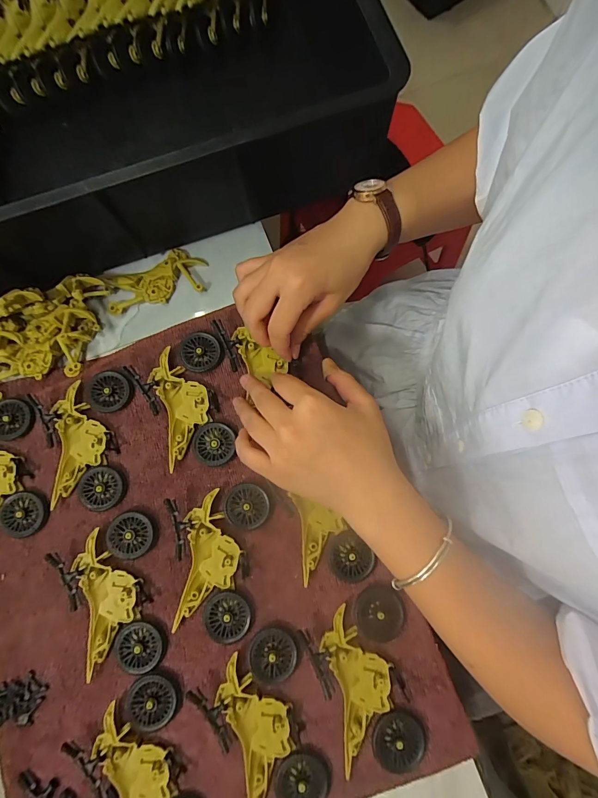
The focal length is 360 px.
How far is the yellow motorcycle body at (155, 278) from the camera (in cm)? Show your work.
Endpoints: (118, 291), (208, 263)
Physical size ≈ 9.0 cm
Size in the image = √((208 − 118)² + (291 − 263)²) = 94 px
Depth = focal length × physical size ÷ size in the image = 360 × 9.0 ÷ 94 = 34.5 cm
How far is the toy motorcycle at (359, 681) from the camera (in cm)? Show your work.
Endpoints: (343, 603), (349, 780)
Physical size ≈ 13.1 cm
Size in the image = √((349 − 343)² + (780 − 603)²) = 177 px
Depth = focal length × physical size ÷ size in the image = 360 × 13.1 ÷ 177 = 26.6 cm
